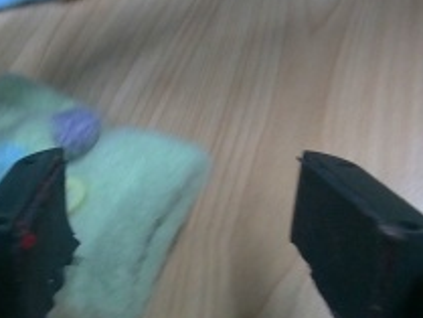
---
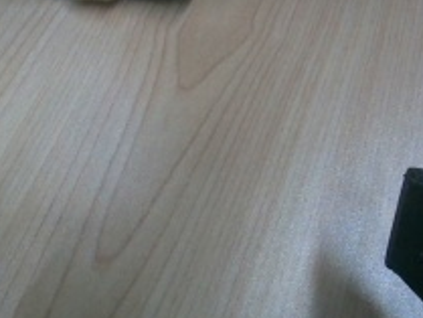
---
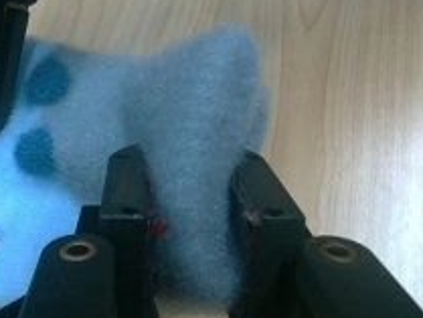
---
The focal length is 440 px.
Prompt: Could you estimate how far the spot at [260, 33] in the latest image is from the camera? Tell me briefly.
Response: Close to 22.4 centimeters.

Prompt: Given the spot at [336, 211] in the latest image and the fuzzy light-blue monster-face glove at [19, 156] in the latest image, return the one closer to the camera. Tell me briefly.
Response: Should be the fuzzy light-blue monster-face glove at [19, 156] in the latest image.

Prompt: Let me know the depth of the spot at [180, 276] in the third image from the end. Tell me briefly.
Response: I'd estimate 13.8 centimeters.

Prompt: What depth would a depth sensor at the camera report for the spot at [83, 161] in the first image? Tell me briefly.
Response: It's about 16.1 centimeters away.

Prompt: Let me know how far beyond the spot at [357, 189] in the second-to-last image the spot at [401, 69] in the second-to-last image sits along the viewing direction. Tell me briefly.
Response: 2.3 centimeters behind.

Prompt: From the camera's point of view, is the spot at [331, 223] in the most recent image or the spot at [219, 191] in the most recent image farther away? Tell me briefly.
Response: The spot at [331, 223] in the most recent image is deeper.

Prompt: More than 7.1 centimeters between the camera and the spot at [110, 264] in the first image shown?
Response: yes

